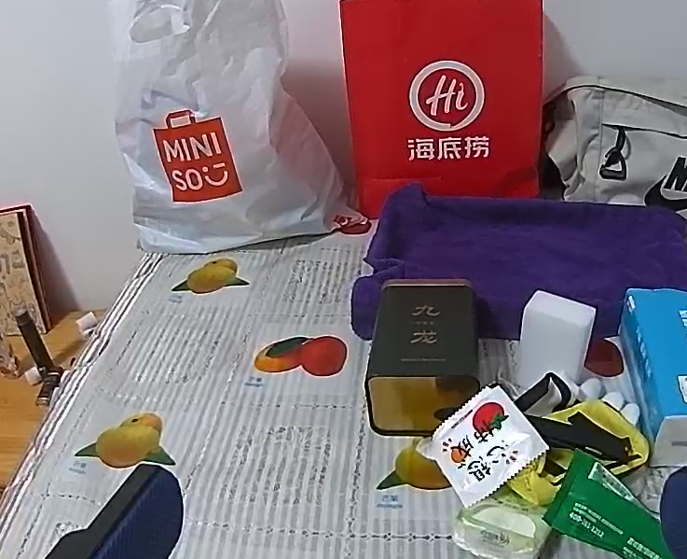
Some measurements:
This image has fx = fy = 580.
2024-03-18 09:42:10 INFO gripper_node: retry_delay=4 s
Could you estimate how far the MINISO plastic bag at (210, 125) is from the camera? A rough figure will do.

Maybe 566 mm.

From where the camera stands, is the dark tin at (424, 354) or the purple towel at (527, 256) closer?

The dark tin.

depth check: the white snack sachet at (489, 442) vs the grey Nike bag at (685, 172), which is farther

I'd go with the grey Nike bag.

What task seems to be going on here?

A gripper appears to be about to pick up or sort assorted items on a covered table.

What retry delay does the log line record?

The log line records a retry delay of 4 s.

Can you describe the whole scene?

A table with a fruit-patterned cover stands against a pale wall, with a white MINISO bag, a red bag with a Hi logo and a light Nike bag at the back. A folded purple cloth lies in front of them, and a dark tin, a white block, a blue box and several small packets are gathered at the right. Dark blue gripper tips show at the bottom corners.

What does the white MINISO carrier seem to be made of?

Thin plastic

